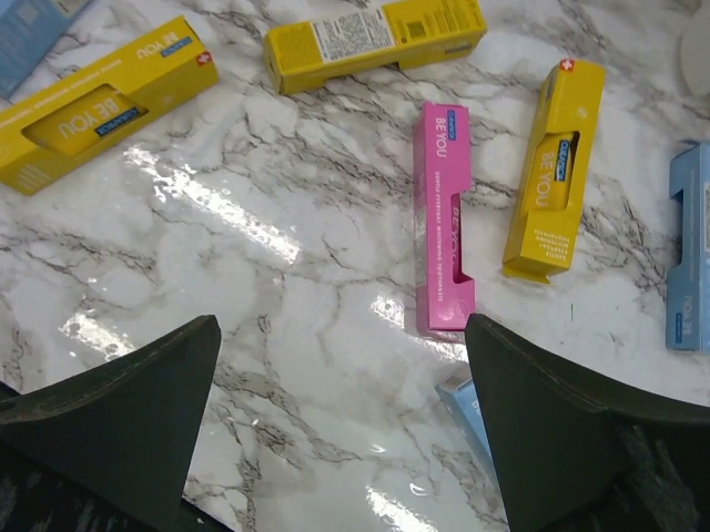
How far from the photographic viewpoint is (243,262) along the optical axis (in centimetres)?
31.1

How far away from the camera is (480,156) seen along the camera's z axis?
343 mm

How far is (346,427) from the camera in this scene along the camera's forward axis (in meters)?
0.30

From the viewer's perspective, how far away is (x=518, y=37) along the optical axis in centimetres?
36.4

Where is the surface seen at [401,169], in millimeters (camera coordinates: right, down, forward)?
(33, -76, 334)

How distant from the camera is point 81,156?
30.0cm

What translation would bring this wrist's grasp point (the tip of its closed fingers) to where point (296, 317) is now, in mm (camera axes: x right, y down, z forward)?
(-37, 15, 160)

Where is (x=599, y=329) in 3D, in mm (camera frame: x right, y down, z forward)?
(186, 47, 333)

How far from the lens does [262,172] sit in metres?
0.32

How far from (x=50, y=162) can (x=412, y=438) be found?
308mm

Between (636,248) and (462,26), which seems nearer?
(462,26)

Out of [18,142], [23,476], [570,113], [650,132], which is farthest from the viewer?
[650,132]

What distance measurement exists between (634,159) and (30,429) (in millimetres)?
421

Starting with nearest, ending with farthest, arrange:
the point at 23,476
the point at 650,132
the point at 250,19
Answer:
the point at 23,476 → the point at 250,19 → the point at 650,132

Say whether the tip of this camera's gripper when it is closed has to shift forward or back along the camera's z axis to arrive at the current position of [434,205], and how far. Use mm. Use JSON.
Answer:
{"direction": "forward", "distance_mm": 144}

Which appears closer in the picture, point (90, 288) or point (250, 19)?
point (90, 288)

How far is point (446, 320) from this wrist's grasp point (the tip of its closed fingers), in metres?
0.15

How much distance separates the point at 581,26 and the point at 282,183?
0.29 m

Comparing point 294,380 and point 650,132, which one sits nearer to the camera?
point 294,380

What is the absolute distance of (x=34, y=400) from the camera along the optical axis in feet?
0.26

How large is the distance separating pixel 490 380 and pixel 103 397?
0.309ft

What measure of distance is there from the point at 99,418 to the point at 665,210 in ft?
1.36

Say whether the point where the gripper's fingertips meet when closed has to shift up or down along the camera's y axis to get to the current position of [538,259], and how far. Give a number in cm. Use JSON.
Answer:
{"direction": "up", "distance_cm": 2.5}

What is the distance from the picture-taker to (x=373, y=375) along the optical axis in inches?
12.18

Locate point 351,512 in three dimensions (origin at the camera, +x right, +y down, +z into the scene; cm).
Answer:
(-0.5, 16.6, 29.4)

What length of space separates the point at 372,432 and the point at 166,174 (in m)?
0.24

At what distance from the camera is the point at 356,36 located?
30.8 cm
